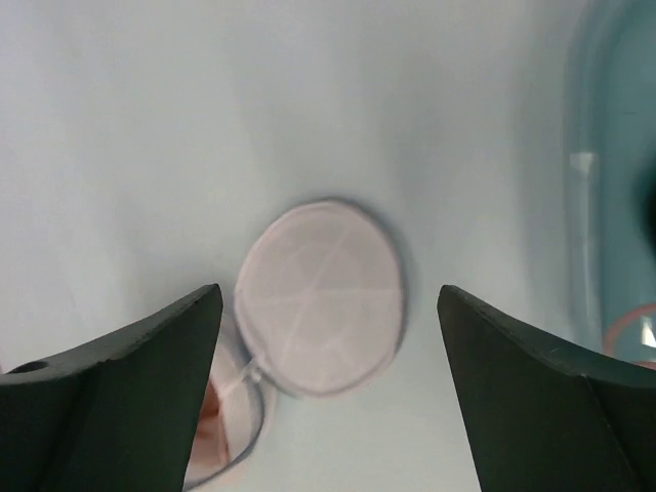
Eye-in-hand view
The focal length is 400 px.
Q: Which one is less deep in the scene, the surface at <146, 246> or the surface at <578, 224>?
A: The surface at <578, 224>
Q: Which one is less deep in the scene, the surface at <175, 429> or the surface at <160, 95>?
A: The surface at <175, 429>
Q: Which one is less deep in the scene, the surface at <55, 404> or the surface at <275, 337>?
A: The surface at <55, 404>
Q: Tell me how far into the scene the surface at <228, 375> sits, measured from the camera.
A: About 350 mm
Q: I need the actual distance from the surface at <228, 375> to the surface at <55, 404>, not the on-screen one.
A: About 307 mm
